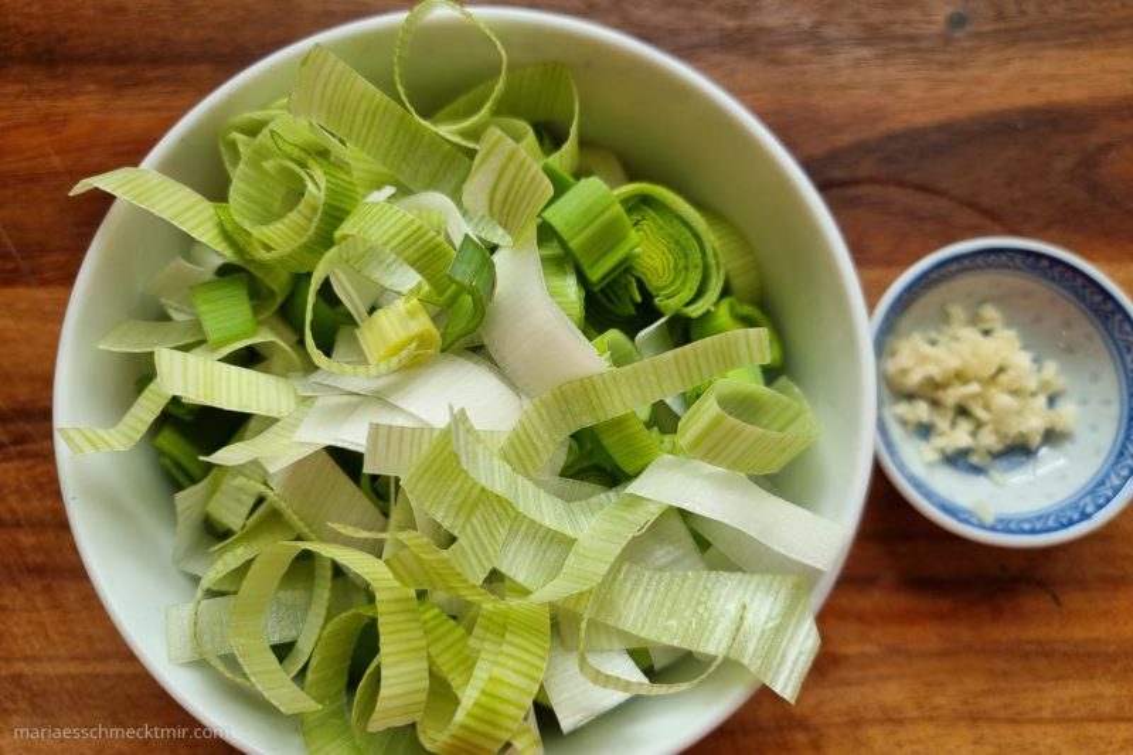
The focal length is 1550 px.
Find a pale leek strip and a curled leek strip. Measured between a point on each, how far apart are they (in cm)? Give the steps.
Pale leek strip: at (625, 391), depth ≈ 38.3 cm
Curled leek strip: at (748, 425), depth ≈ 38.3 cm
Difference in the image plane ≈ 3.2 cm
Depth difference = 38.3 - 38.3 = 0.0 cm
Straight-line distance = sqrt(difference in the image plane^2 + depth difference^2) = sqrt(3.2^2 + 0.0^2) = 3.2 cm
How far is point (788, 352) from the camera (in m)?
0.434
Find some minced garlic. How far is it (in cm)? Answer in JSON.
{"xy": [973, 387], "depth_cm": 47.4}
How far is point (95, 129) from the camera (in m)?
0.466
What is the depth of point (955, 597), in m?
0.467
